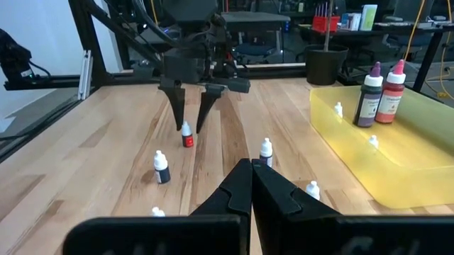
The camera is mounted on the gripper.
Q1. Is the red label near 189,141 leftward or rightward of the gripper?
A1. left

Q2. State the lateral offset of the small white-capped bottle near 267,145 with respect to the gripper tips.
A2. right: 1.8 inches

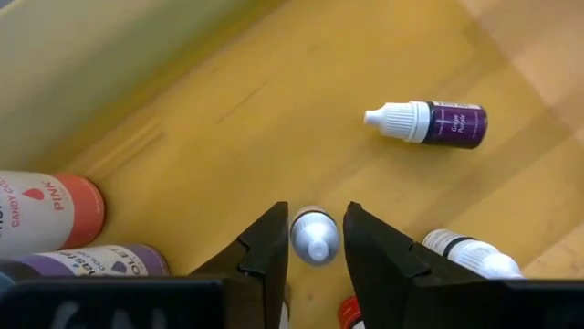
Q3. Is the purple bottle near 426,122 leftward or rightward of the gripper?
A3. right

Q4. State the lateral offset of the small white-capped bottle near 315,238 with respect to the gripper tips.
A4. left: 0.1 inches

